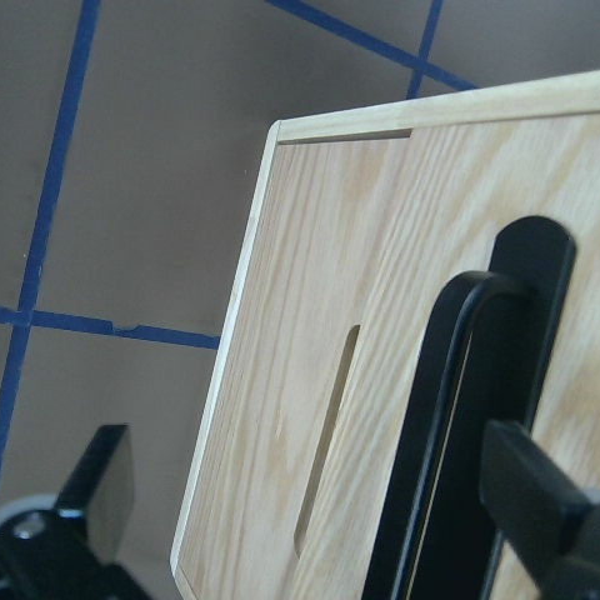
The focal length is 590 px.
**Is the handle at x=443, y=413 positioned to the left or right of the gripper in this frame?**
Right

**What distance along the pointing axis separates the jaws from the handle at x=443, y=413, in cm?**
1.4 cm

